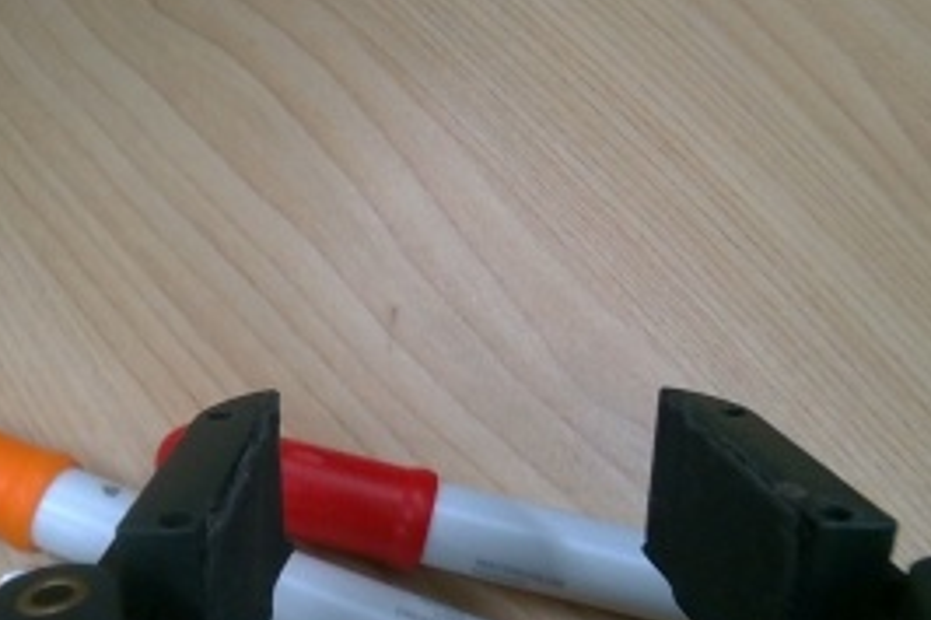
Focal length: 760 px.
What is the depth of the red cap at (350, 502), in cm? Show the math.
Actual size: about 1.7 cm
Edges: (340, 552), (361, 456)
Apparent size = sqrt((361 - 340)^2 + (552 - 456)^2) = 98 px
Distance from the camera = focal length * actual size / apparent size = 760 * 1.7 / 98 = 13.2 cm
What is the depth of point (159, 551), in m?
0.07
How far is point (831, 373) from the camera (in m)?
0.16
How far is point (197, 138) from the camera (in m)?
0.17
